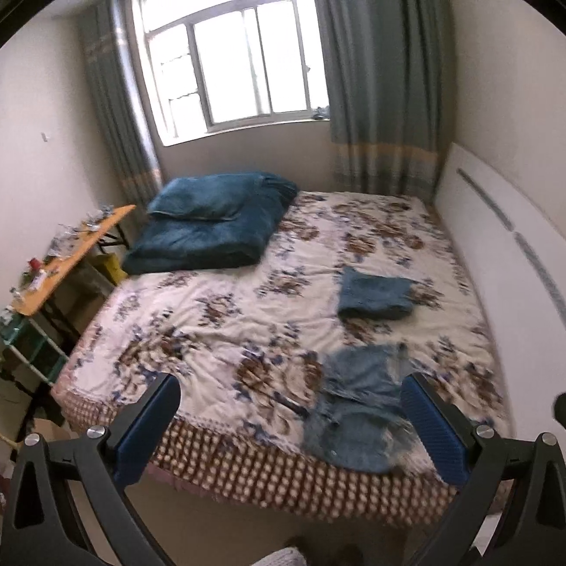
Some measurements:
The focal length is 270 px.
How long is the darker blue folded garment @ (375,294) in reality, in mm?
Around 313 mm
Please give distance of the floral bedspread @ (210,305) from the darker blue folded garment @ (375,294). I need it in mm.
Around 727 mm
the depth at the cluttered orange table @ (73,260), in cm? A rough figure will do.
Around 132 cm
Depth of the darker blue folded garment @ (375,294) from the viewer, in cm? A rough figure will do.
Around 106 cm
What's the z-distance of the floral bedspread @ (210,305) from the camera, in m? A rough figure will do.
Around 1.19 m
